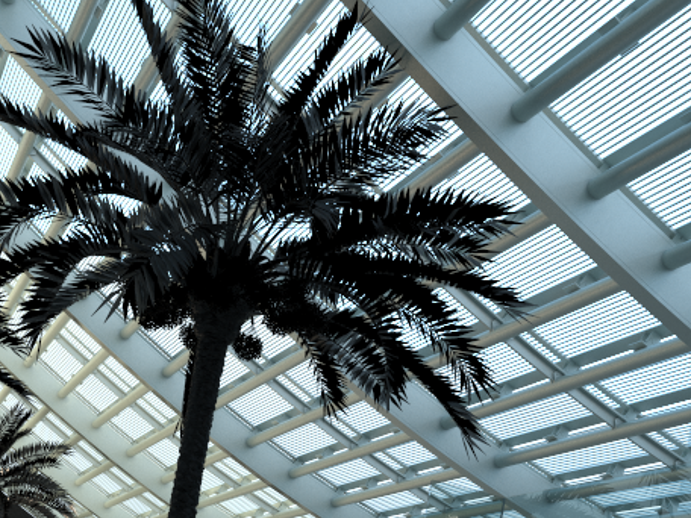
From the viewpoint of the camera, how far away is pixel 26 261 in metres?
11.7

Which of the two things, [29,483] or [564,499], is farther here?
[29,483]

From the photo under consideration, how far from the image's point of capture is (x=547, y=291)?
48.5 feet

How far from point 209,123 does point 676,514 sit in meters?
6.02

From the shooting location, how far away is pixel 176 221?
996cm

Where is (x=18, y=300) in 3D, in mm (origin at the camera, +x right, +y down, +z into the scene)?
(-6226, 747, 25699)

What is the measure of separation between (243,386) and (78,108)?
5.74 metres

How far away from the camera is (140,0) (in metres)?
10.9

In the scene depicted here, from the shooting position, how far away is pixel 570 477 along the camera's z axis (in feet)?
60.7

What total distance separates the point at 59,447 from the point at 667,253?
62.7ft

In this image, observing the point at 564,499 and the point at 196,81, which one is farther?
the point at 196,81

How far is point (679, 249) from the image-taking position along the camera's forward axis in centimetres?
1235

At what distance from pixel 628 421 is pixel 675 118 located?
484 centimetres

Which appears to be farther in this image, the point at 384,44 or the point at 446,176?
the point at 446,176

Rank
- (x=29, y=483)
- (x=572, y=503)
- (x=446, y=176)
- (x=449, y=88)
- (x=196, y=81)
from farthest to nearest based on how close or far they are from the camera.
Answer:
(x=29, y=483), (x=446, y=176), (x=449, y=88), (x=196, y=81), (x=572, y=503)

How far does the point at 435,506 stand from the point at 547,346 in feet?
25.7

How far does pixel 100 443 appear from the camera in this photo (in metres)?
28.5

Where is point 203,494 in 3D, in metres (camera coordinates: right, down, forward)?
(-3.13, 5.08, 29.14)

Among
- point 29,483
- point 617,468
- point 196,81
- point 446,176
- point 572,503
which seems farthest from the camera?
point 29,483

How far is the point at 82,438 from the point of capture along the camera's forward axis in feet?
93.9

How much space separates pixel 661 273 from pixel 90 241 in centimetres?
526

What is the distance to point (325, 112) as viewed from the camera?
11979 millimetres

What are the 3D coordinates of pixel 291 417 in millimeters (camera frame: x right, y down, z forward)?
(-883, 2567, 22226)
